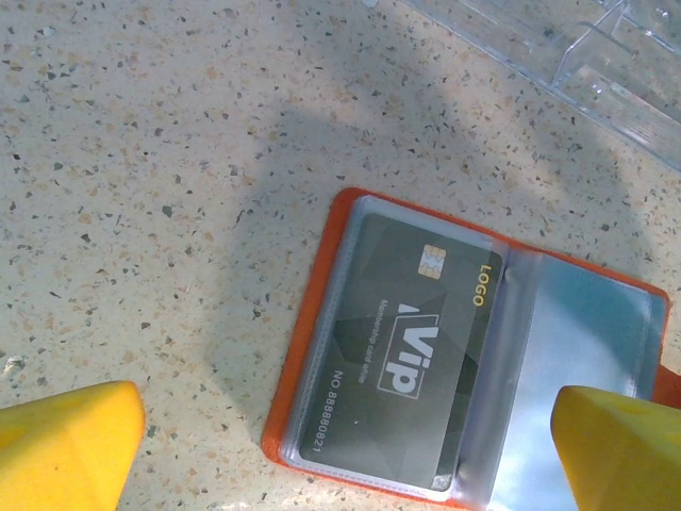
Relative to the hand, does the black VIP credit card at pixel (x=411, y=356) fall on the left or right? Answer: I'm going with right.
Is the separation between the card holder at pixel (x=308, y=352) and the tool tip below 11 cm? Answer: Yes.
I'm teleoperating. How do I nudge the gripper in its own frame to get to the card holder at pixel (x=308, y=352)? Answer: Go 0.5 in left, 0.9 in down and 1.8 in forward.
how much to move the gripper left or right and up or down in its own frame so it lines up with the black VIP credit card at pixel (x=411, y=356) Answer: Go 0.9 in right and 0.9 in down.
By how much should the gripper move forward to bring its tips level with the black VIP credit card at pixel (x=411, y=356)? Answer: Approximately 1.8 in.
